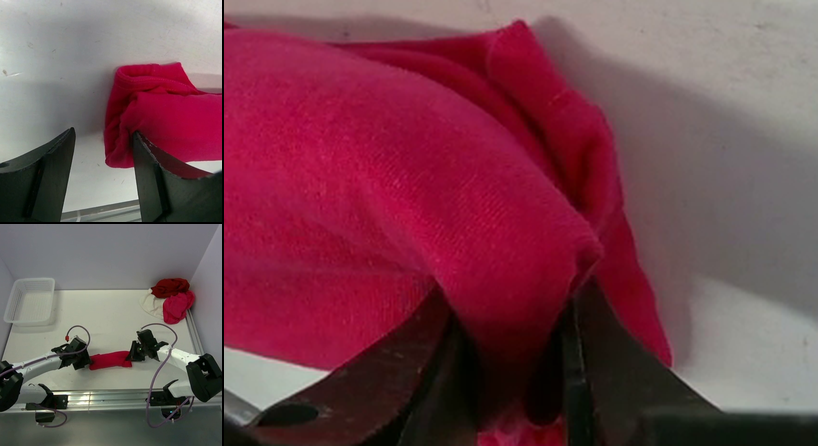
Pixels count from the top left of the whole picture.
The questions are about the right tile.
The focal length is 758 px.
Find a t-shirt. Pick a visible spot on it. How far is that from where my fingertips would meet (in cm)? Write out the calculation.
Where the fingertips would meet: at (523, 272), depth ≈ 14.9 cm
T-shirt: at (247, 193), depth ≈ 14.4 cm
Forward = object depth - fingertip depth = 14.4 - 14.9 = -0.5 cm
Right of the fingertips ≈ -5.3 cm
Down from the fingertips ≈ -1.6 cm
Distance = sqrt(forward^2 + right^2 + down^2) = sqrt((-0.5)^2 + (-5.3)^2 + (-1.6)^2) = 5.6 cm
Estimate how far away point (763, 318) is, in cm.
15.4
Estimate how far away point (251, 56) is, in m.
0.15
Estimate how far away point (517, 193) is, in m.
0.12
